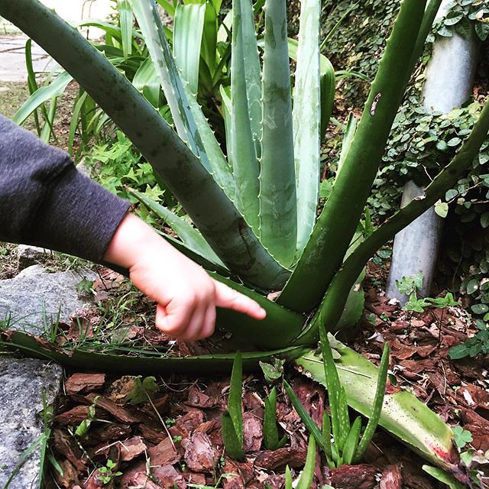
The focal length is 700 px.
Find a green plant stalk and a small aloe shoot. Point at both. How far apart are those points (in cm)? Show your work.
Green plant stalk: pixel (393, 408), depth ≈ 63.4 cm
Small aloe shoot: pixel (234, 413), depth ≈ 62.7 cm
Gap across the image ≈ 14.3 cm
Depth gap = 63.4 - 62.7 = 0.7 cm
Total distance = sqrt(gap across the image^2 + depth gap^2) = sqrt(14.3^2 + 0.7^2) = 14.3 cm
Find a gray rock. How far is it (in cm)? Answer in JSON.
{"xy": [30, 255], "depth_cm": 108.4}
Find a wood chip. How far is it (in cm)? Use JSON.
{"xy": [84, 383], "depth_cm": 72.2}
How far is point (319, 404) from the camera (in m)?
0.720
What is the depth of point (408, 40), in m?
0.590
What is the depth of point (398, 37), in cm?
59.0
